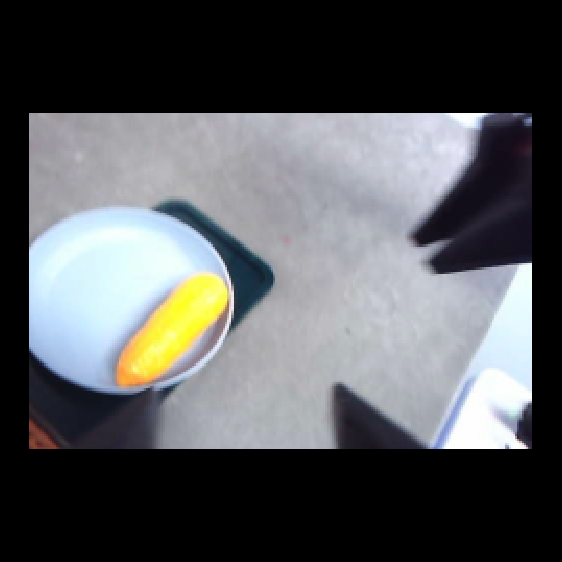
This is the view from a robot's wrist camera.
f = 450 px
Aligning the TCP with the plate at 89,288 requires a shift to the left.
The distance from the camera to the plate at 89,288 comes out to 46 centimetres.
